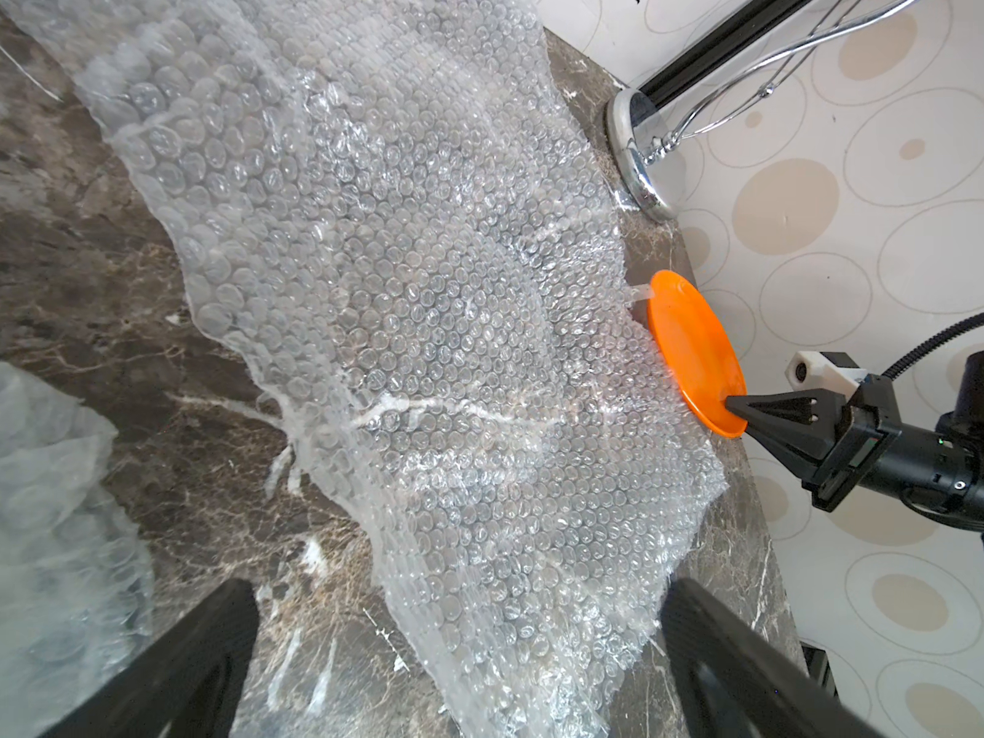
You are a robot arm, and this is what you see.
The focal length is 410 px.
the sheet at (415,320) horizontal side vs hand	Left
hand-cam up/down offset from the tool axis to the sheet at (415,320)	Up by 1cm
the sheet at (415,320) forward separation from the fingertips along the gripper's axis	15cm
